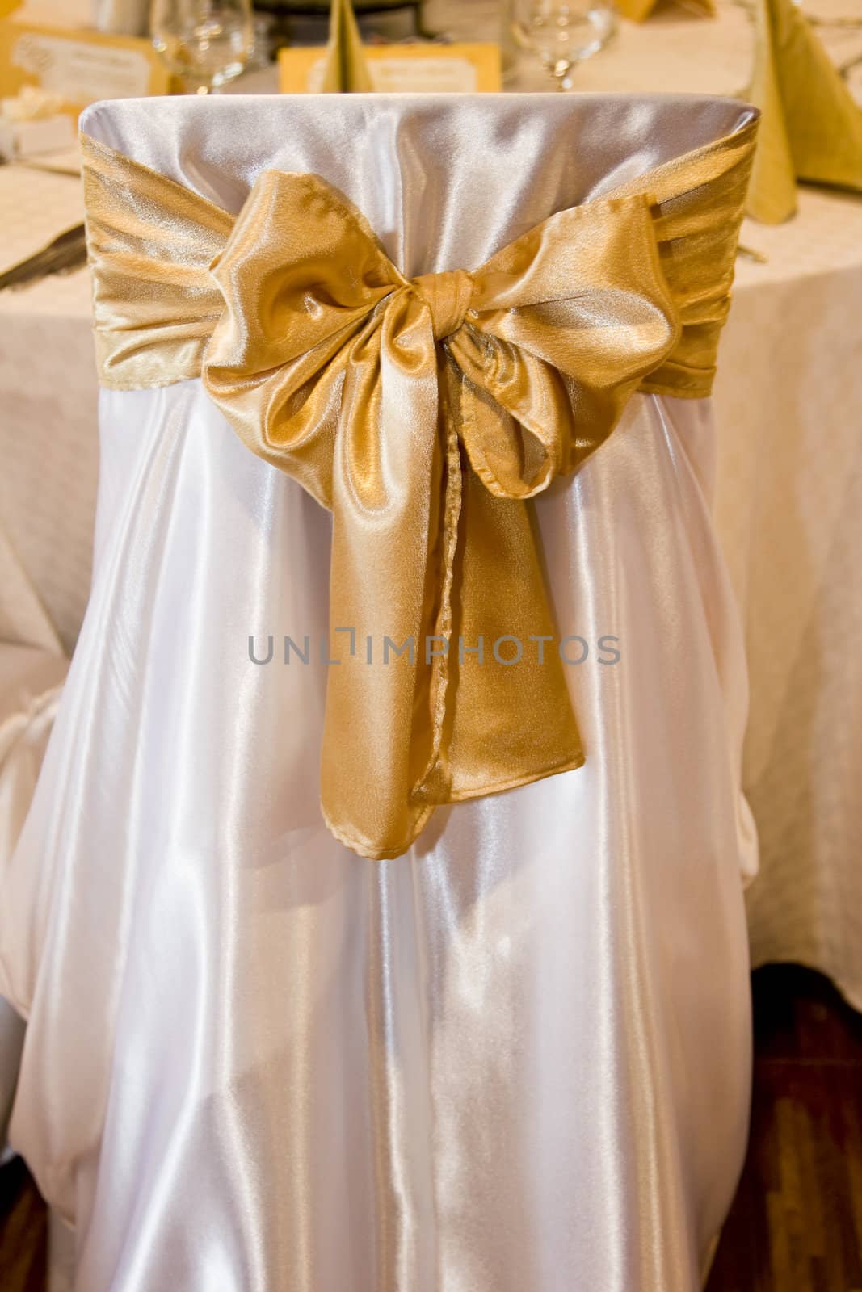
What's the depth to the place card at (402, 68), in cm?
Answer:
154.4 cm
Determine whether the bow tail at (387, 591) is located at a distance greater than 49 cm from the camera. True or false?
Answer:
true
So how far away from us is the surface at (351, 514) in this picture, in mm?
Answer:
1042 mm
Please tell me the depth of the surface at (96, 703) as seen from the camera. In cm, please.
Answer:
122.5 cm
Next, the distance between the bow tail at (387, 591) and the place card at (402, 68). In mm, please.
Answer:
691 mm
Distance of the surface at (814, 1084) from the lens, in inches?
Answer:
66.0 in
